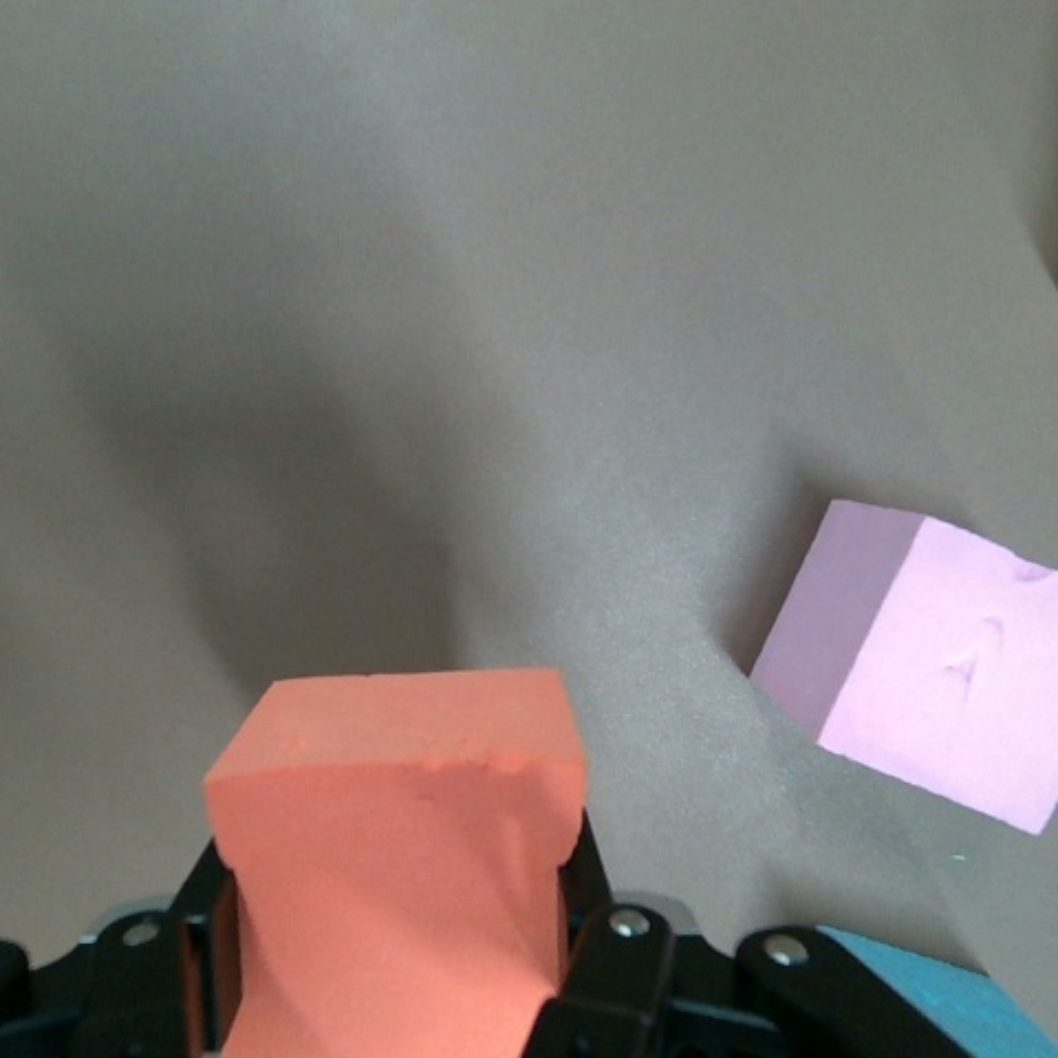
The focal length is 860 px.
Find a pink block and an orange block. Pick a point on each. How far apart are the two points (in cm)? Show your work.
Pink block: pixel (946, 662), depth ≈ 20.6 cm
Orange block: pixel (397, 814), depth ≈ 13.3 cm
Offset in the image plane ≈ 12.8 cm
Depth offset = 20.6 − 13.3 = 7.3 cm
Distance = √(offset in the image plane² + depth offset²) = √(12.8² + 7.3²) = 14.7 cm
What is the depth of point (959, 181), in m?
0.249
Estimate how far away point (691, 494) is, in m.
0.259
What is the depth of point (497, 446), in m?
0.260
